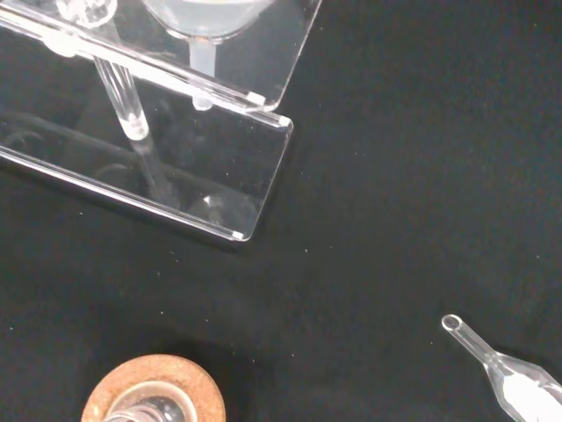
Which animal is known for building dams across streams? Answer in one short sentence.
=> Beavers are known for building dams across streams.
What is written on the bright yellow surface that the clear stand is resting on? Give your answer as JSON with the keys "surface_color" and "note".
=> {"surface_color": "black", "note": "The surface is black, not bright yellow, and no writing is visible on it."}
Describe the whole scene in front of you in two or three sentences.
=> A clear plastic stand sits on a black surface at the upper left, holding a glass tube and a translucent funnel-like piece. A brown cork-like ring with clear glassware in it is at the bottom left. At the lower right lies a clear piece with a narrow tube, a wider body and something white in it.
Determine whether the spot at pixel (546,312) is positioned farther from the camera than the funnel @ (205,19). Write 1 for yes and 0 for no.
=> 1
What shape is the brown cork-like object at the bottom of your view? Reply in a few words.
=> A round ring.
